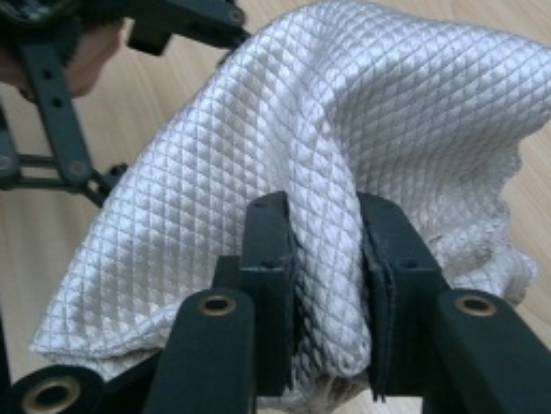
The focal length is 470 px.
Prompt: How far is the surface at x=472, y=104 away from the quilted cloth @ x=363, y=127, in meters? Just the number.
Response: 0.022

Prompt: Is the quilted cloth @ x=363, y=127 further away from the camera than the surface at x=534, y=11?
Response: No

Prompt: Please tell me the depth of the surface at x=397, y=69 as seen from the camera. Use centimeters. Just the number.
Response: 8.7

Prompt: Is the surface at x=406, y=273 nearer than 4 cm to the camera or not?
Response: No

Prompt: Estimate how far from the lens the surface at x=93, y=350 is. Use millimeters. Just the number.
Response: 95

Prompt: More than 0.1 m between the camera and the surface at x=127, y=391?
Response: No

